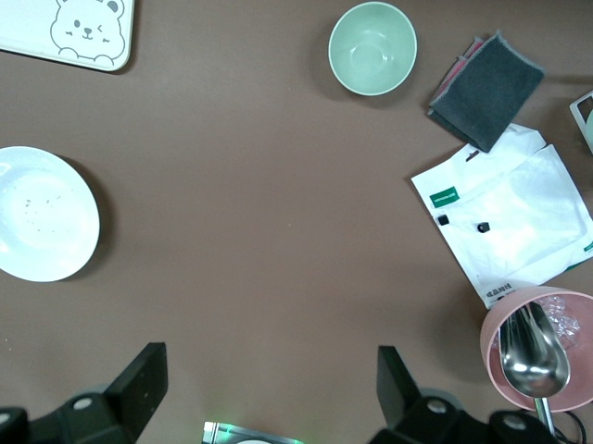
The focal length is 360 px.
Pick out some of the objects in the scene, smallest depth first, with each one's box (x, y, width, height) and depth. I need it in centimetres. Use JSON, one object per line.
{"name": "light green bowl", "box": [328, 2, 89, 93], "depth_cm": 52.7}
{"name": "dark gray cloth", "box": [428, 32, 117, 121], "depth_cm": 53.2}
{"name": "white bear tray", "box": [0, 0, 134, 71], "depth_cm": 54.1}
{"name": "metal spoon", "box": [499, 302, 71, 134], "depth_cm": 56.2}
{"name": "white plastic bag", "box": [412, 124, 181, 184], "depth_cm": 57.4}
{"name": "clear plastic wrap", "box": [492, 295, 88, 55], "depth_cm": 58.0}
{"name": "white plate", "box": [0, 146, 100, 136], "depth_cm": 60.1}

